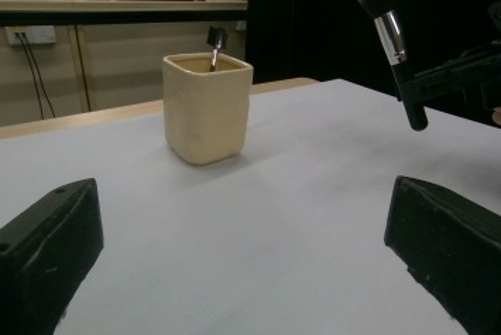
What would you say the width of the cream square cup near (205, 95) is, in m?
0.095

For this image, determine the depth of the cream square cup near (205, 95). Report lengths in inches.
12.0

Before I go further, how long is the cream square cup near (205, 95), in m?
0.136

